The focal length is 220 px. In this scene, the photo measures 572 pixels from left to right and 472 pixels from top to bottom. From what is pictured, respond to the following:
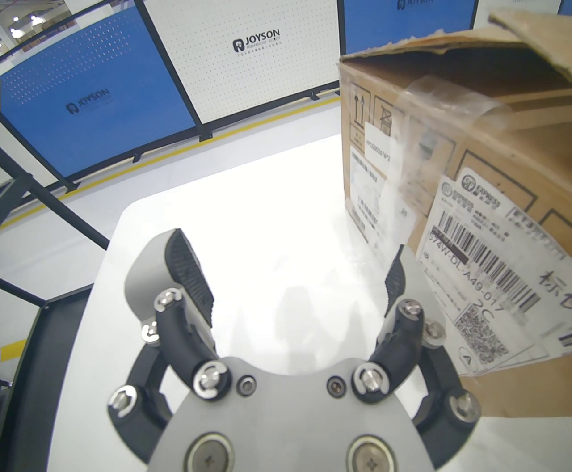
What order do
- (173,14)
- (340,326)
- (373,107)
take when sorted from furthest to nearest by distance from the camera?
(173,14) → (340,326) → (373,107)

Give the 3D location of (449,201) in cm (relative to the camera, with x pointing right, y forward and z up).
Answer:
(7.7, 10.2, 1.7)

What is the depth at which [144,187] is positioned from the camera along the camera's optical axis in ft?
5.607

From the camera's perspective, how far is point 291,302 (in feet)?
0.715

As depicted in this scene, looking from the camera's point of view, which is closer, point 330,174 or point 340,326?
point 340,326

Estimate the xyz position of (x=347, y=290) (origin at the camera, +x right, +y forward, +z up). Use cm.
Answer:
(5.7, 21.4, -5.5)

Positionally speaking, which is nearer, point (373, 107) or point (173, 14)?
point (373, 107)

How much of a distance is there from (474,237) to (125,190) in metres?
2.232

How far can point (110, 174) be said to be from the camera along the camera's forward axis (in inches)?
78.11

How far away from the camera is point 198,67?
168.6 cm

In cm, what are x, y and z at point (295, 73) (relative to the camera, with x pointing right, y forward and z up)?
(3.6, 191.9, 150.7)

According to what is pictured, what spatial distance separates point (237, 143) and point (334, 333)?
1.995 metres

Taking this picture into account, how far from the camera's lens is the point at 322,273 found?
9.11 inches

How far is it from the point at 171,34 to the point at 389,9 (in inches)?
71.93

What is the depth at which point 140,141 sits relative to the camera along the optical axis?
1.936m

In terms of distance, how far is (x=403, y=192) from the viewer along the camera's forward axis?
0.140 metres

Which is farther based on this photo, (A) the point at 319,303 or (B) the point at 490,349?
(A) the point at 319,303

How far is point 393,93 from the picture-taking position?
0.117 m

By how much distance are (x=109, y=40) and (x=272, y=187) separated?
2.141m

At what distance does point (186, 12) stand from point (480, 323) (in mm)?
2297

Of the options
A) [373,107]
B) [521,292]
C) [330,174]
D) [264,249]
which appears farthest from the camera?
[330,174]

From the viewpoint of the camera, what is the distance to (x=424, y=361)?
0.077 m

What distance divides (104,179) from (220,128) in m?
1.209
